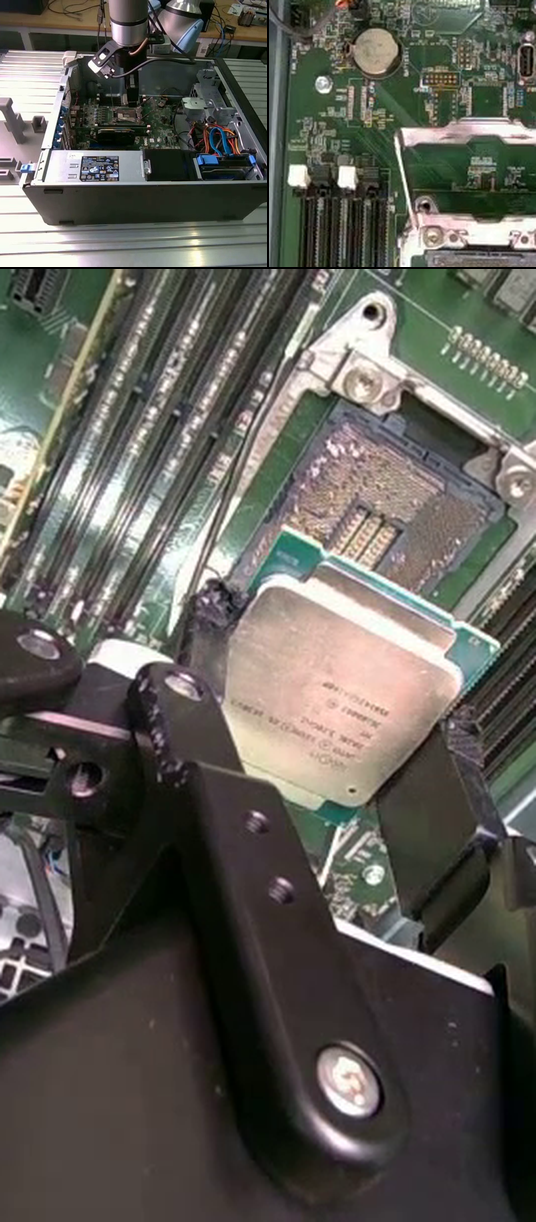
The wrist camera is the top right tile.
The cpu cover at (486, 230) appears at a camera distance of 220 millimeters.
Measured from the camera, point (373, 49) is 238 millimeters away.
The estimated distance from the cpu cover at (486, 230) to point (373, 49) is 90 millimeters.
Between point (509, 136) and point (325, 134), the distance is 80 millimeters.
